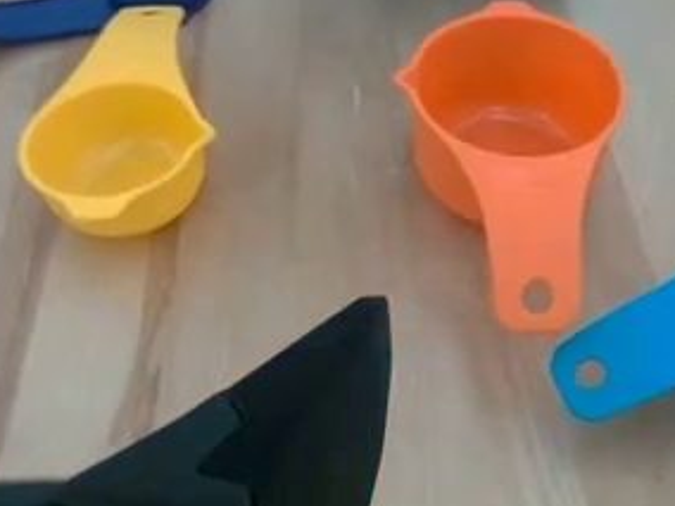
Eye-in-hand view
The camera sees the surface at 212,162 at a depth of 33.8 cm.
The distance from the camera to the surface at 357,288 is 29.6 cm.
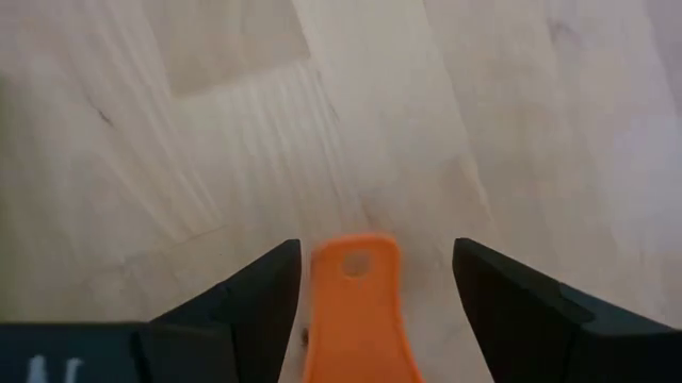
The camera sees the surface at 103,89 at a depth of 10.8 cm.
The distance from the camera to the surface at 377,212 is 12.2 cm.
